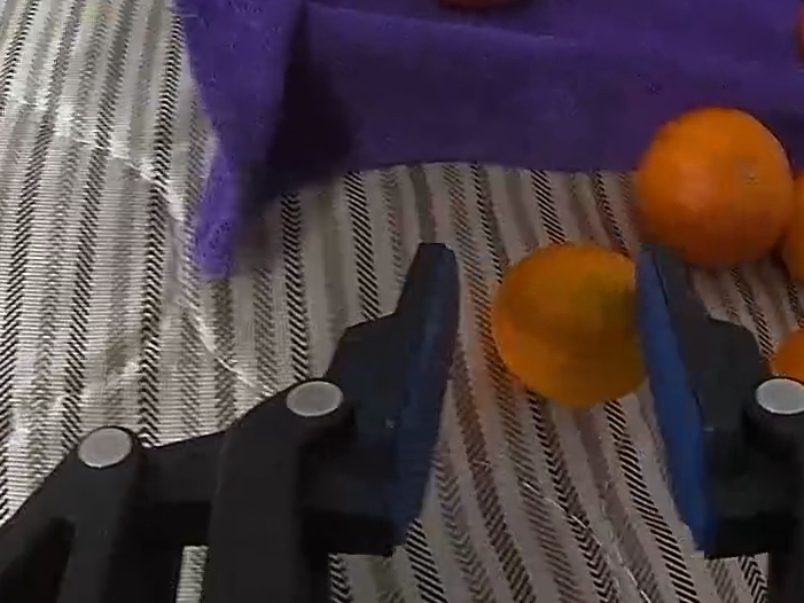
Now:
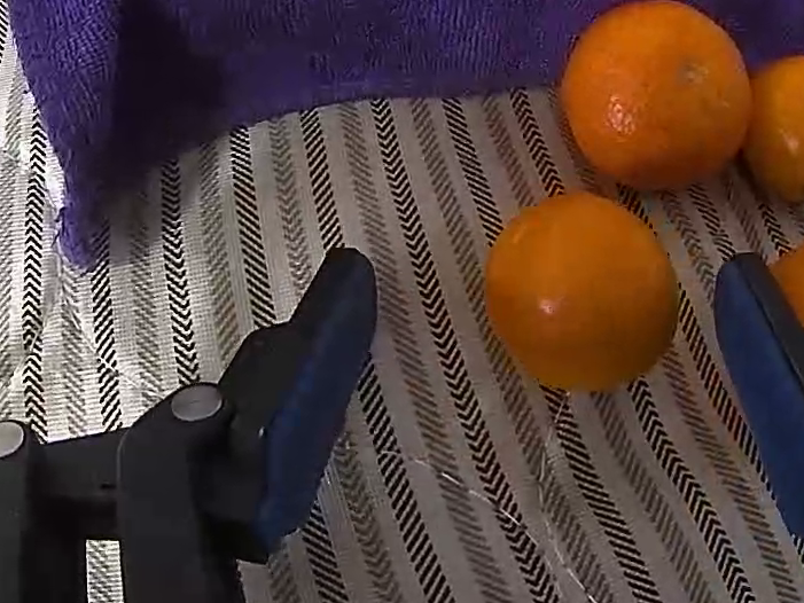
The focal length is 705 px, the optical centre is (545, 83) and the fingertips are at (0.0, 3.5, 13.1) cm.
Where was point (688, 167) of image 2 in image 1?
[736, 250]
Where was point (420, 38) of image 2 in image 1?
[521, 116]
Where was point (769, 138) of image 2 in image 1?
out of view
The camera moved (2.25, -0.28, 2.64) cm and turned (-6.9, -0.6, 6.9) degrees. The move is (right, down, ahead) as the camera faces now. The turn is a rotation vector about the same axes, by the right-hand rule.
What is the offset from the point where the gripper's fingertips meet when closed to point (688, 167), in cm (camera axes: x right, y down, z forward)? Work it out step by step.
Match in image 1: (736, 250)
Lens distortion: too large to triangulate
Depth ≈ 13.8 cm
Right of the camera = (x - centre x) * depth / focal length = (688 - 545) * 13.8 / 705 = 2.8 cm
Down from the camera = (y - centre y) * depth / focal length = (167 - 83) * 13.8 / 705 = 1.6 cm
From the fingertips = (right, down, depth) - fingertips = (2.8, 1.6, 13.8) - (0.0, 3.5, 13.1) = (2.8, -1.9, 0.7) cm
Between the fingers? maybe
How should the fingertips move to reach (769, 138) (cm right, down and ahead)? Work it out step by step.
Match in image 1: out of view, so can't triangulate
Depth ≈ 14.6 cm
Right of the camera ≈ 4.8 cm
Down from the camera ≈ 1.2 cm
From the fingertips = (right, down, depth) - fingertips = (4.8, 1.2, 14.6) - (0.0, 3.5, 13.1) = (4.8, -2.3, 1.5) cm
Between the fingers? no
